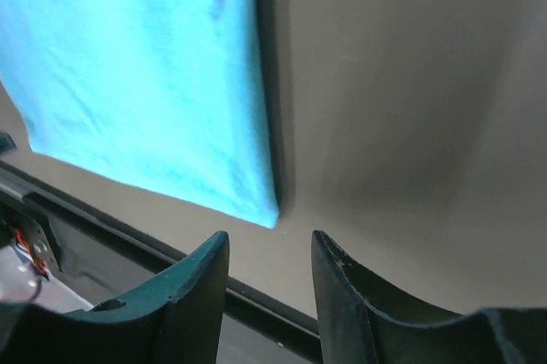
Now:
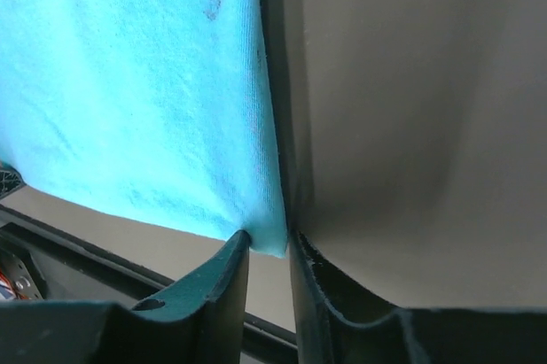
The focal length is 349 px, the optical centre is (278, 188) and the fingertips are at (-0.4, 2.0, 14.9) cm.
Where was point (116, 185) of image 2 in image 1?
[132, 158]
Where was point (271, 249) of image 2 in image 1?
[263, 220]
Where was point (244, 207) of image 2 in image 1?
[241, 179]
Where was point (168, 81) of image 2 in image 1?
[179, 69]
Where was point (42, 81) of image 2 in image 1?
[74, 62]
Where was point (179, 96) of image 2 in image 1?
[187, 81]
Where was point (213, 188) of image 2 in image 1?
[215, 161]
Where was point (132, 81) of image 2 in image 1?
[148, 68]
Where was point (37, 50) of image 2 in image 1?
[72, 36]
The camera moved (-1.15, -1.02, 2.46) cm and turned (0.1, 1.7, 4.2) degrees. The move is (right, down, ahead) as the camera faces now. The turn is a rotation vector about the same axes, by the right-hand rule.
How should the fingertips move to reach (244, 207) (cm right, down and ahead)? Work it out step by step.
Same point in image 1: (241, 179)
Lens distortion: small
Without the rotation = (241, 179) rotated by (-0.1, -1.7, -4.2) degrees = (230, 183)
Disparity in y = 183 − 207 = -24 px
Pixels from centre = 183 − 188 = -5 px
Depth = (focal length × move down − pixels from centre × move ahead) ÷ disparity = (349 × (-1.02) − (-5) × 2.46) ÷ (-24) = (-355.98 − (-12.3)) ÷ (-24) = -343.68 ÷ (-24) = 14.3 cm
Right of the camera = (x − centre x) × depth ÷ focal length = (244 − 278) × 14.3 ÷ 349 = -1.4 cm
Down from the camera = (y − centre y) × depth ÷ focal length = (207 − 188) × 14.3 ÷ 349 = 0.8 cm
From the fingertips = (right, down, depth) − fingertips = (-1.4, 0.8, 14.3) − (-0.4, 2.0, 14.9) = (-1.0, -1.2, -0.6) cm
Between the fingers? maybe
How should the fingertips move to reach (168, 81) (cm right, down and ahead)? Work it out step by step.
Same point in image 1: (179, 69)
Lens distortion: small
Without the rotation = (179, 69) rotated by (-0.1, -1.7, -4.2) degrees = (159, 77)
Disparity in x = 159 − 168 = -9 px, too small to triangulate
Estimated depth ≈ 13.1 cm
Right of the camera = (x − centre x) × depth ÷ focal length = (168 − 278) × 13.1 ÷ 349 = -4.1 cm
Down from the camera = (y − centre y) × depth ÷ focal length = (81 − 188) × 13.1 ÷ 349 = -4.0 cm
From the fingertips = (right, down, depth) − fingertips = (-4.1, -4.0, 13.1) − (-0.4, 2.0, 14.9) = (-3.7, -6.0, -1.8) cm
Between the fingers? no
